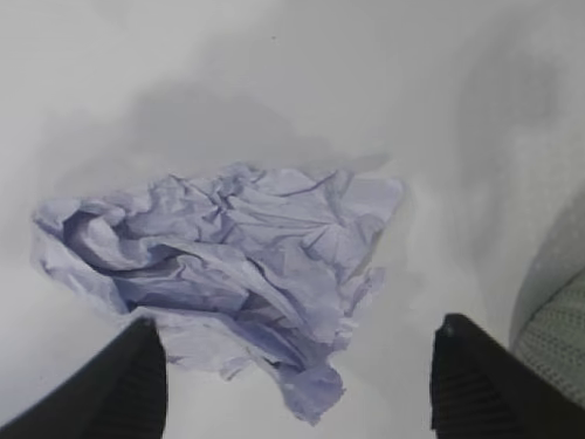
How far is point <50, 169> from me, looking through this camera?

20.5 centimetres

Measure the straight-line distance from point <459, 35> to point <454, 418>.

16.6 centimetres

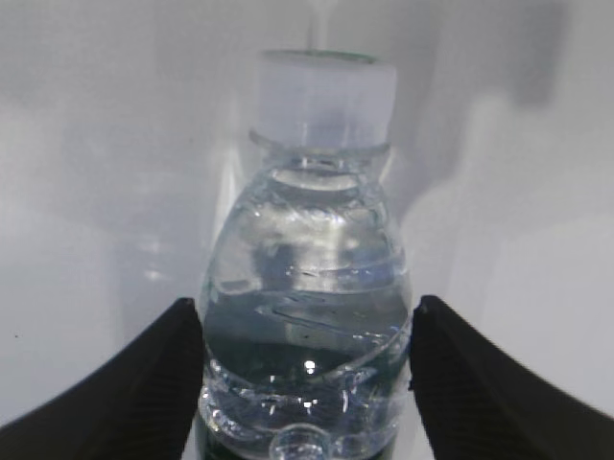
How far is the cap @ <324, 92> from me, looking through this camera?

12.9 centimetres

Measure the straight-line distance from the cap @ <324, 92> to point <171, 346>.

7.6 centimetres

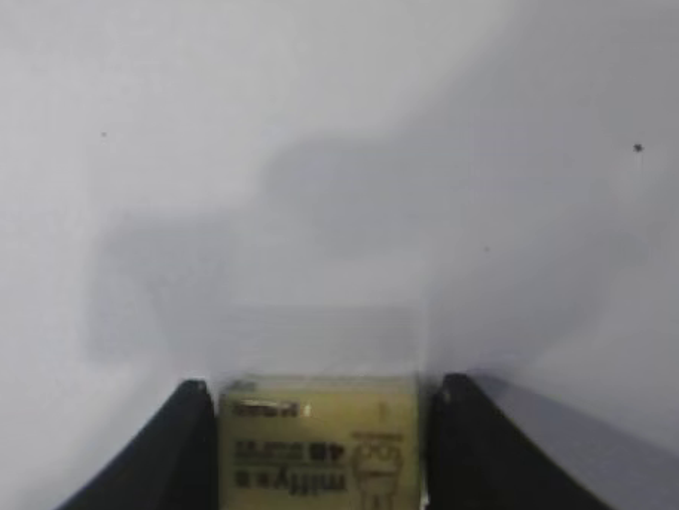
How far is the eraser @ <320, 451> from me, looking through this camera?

11.4 centimetres

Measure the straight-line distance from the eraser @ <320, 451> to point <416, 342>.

2.4 centimetres

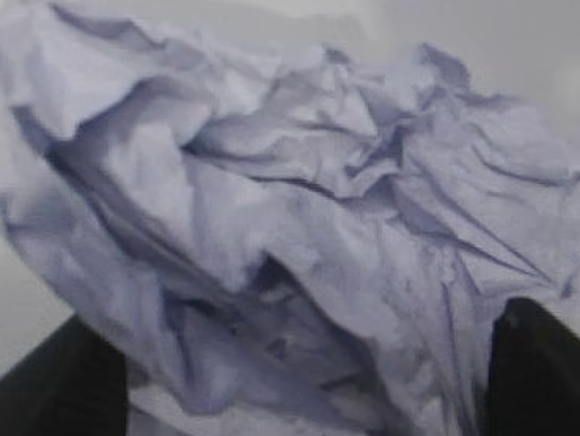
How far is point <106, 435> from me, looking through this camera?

10.8 centimetres

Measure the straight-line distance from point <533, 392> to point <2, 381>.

6.5 centimetres

